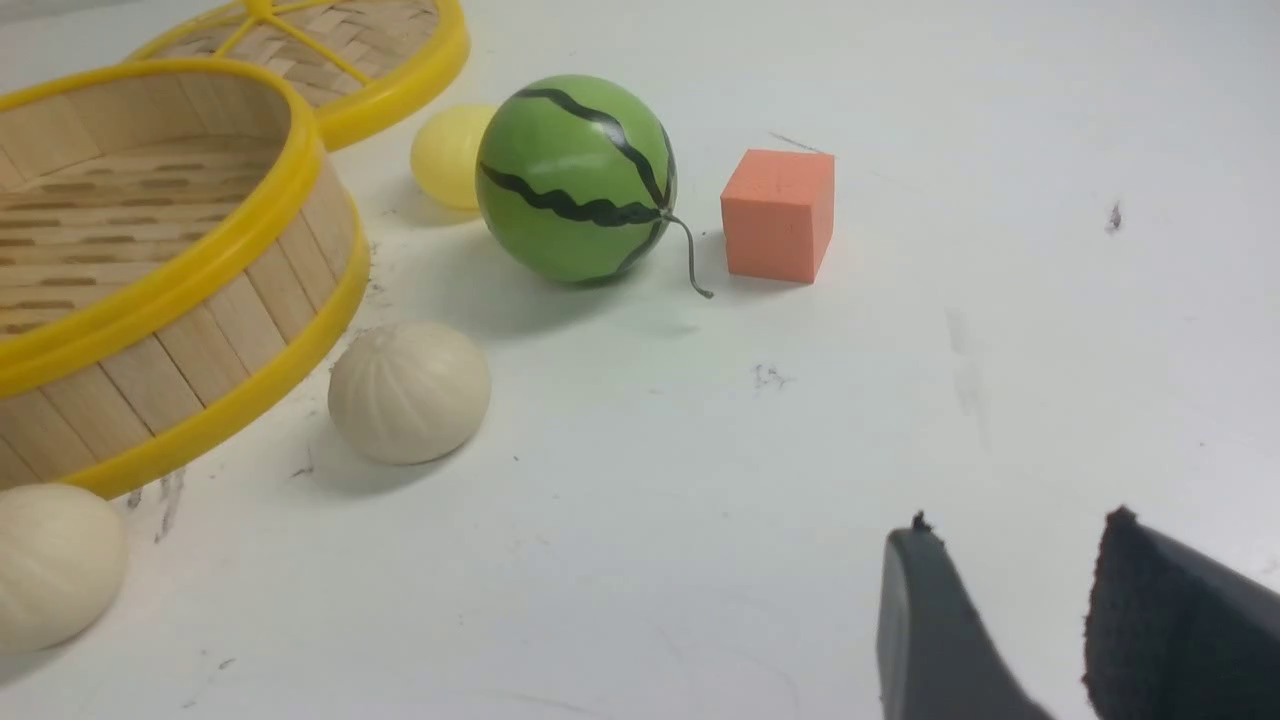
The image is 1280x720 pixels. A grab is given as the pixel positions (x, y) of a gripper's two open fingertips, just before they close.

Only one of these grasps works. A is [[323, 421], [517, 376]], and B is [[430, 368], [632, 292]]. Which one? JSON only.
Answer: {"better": "A", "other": "finger_hits_object"}

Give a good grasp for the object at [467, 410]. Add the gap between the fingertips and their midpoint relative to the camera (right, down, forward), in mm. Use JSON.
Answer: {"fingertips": [[308, 458], [530, 371]], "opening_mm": 80, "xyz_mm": [-83, 13, 316]}

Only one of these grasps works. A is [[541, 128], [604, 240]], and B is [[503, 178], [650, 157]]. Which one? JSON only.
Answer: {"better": "A", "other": "too_narrow"}

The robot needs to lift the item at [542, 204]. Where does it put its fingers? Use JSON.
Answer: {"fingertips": [[465, 183], [687, 153]]}

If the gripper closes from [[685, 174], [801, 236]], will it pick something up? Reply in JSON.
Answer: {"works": false, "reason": "finger_hits_object"}

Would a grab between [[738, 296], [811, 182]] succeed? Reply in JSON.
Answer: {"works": true}

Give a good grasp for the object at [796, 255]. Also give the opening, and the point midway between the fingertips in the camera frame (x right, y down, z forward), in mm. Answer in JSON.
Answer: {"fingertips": [[714, 225], [855, 246]], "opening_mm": 58, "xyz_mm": [49, -55, 357]}

